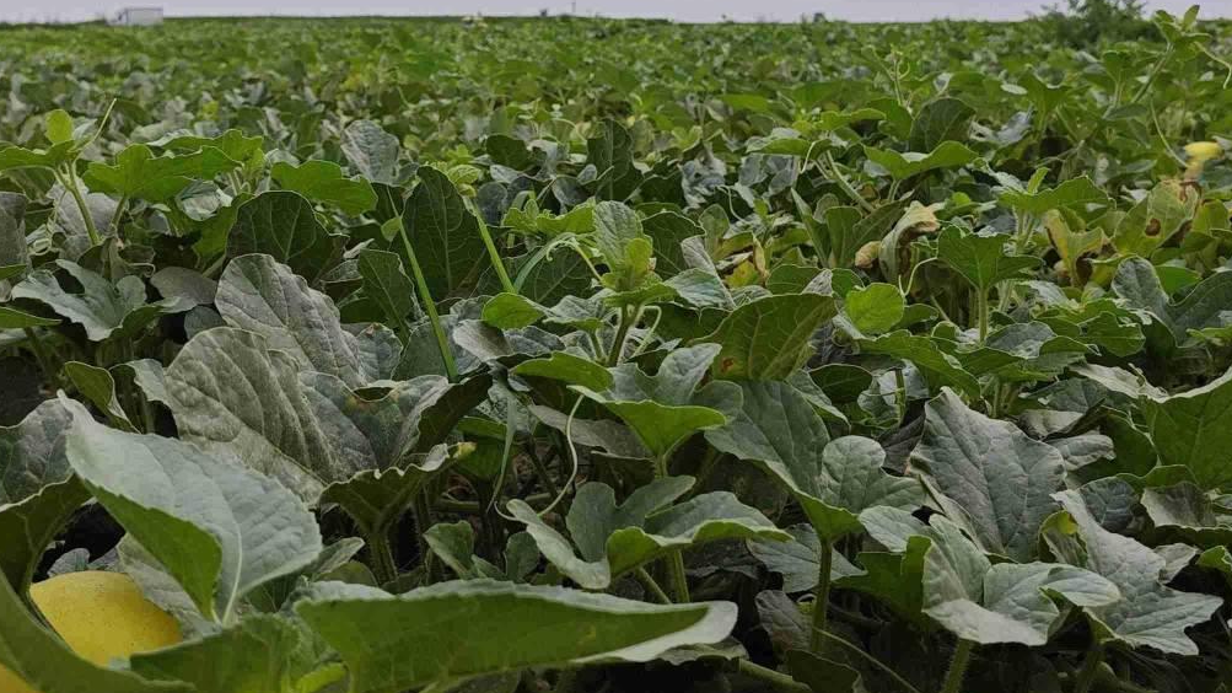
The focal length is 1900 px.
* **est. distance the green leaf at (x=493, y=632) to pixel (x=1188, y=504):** 61.4 cm.
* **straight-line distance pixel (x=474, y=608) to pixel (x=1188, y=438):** 62.3 cm.
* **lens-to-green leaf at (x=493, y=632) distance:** 70.5 cm.
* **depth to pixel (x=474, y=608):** 68.7 cm.
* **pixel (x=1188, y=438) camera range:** 114.8 cm.
